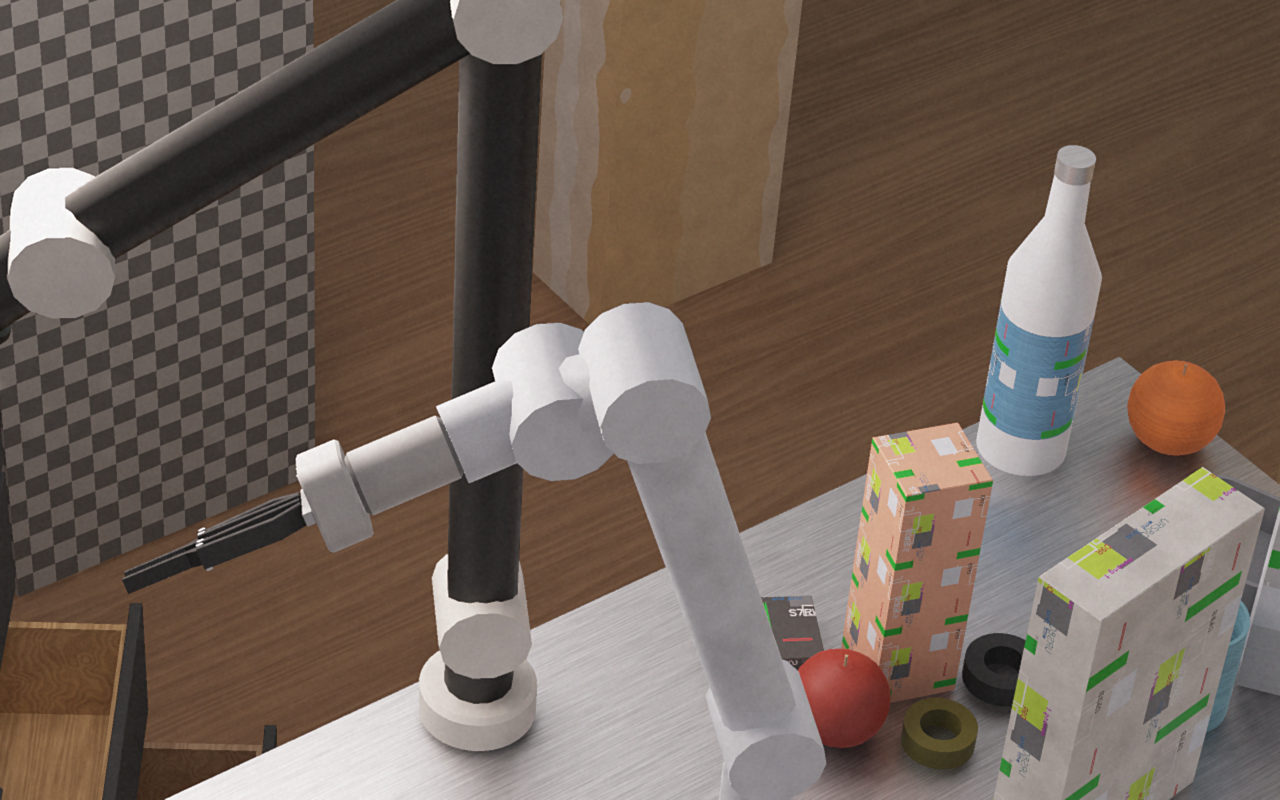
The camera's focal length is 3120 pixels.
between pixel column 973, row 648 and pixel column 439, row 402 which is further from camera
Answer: pixel column 439, row 402
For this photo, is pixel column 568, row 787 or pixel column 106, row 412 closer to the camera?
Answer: pixel column 568, row 787
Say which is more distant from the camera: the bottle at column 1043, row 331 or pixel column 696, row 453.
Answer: bottle at column 1043, row 331
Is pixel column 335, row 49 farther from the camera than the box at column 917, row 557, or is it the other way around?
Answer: box at column 917, row 557
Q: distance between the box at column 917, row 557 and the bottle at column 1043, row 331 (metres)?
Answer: 0.30
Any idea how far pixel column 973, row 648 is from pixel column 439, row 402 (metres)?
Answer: 1.69
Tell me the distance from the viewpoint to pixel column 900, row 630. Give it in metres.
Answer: 2.34
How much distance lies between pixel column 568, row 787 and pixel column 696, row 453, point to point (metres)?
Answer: 0.45
